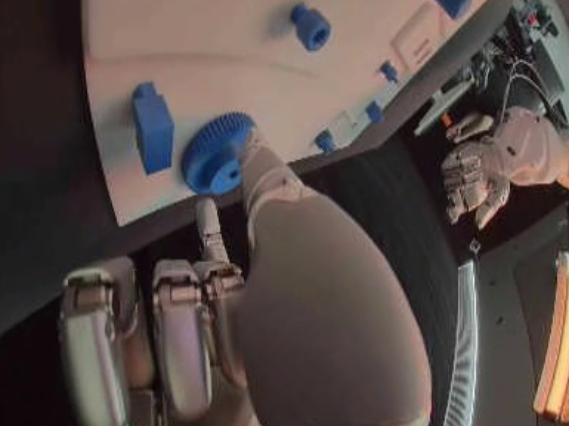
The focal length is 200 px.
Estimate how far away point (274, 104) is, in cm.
12.7
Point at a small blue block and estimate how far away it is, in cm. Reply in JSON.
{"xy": [154, 126], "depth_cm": 6.0}
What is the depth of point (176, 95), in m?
0.076
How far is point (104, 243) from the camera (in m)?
0.136
